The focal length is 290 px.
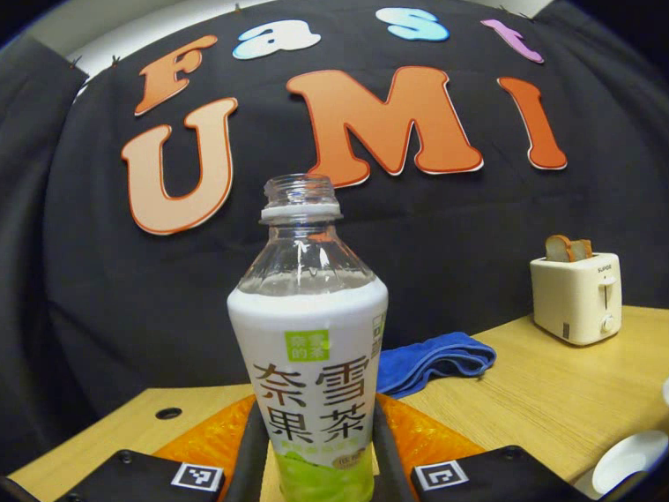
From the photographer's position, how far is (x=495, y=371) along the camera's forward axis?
13.63 inches

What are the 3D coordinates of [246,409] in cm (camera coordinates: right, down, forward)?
(-3.9, 8.2, 10.5)

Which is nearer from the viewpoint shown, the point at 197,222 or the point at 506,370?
the point at 506,370

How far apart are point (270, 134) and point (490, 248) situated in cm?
50.8

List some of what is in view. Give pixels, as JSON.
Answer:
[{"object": "water bottle", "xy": [308, 364]}]

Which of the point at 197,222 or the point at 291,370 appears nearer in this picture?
the point at 291,370

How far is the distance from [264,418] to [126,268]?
571 mm

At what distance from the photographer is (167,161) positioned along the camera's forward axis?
517 millimetres

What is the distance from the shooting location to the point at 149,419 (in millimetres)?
328

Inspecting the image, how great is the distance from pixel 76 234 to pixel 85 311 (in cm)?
22.7

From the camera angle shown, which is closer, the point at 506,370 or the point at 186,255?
the point at 506,370

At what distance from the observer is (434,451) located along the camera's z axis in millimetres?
72

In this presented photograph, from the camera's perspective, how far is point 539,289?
1.534 ft

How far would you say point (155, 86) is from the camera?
57.6cm

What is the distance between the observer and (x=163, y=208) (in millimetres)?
498

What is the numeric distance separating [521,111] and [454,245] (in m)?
0.467

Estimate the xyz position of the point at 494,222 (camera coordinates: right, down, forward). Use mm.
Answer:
(330, -71, 515)

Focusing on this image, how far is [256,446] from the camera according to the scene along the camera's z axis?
0.082m
